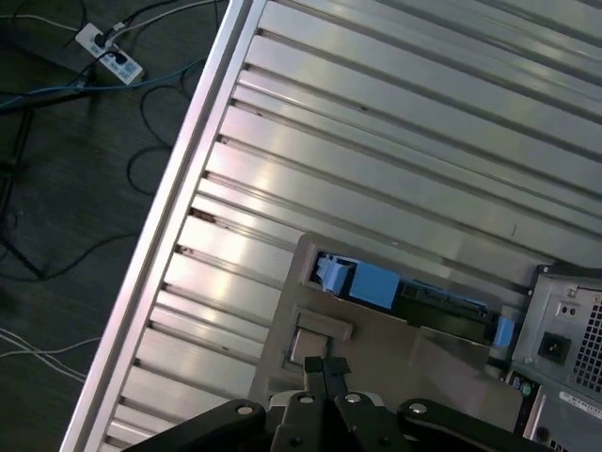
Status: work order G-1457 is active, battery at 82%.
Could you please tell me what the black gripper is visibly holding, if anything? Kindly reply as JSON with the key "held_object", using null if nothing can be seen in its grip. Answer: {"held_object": null}
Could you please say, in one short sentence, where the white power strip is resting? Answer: The white power strip is on the dark floor.
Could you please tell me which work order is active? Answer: G-1457
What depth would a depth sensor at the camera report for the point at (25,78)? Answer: 118.1cm, roughly.
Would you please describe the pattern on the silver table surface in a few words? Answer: Parallel raised strips and grooves
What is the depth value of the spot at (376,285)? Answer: The spot at (376,285) sits about 21.9cm away.
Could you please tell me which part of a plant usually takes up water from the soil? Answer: The roots
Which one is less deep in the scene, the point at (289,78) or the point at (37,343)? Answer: The point at (289,78), I think.
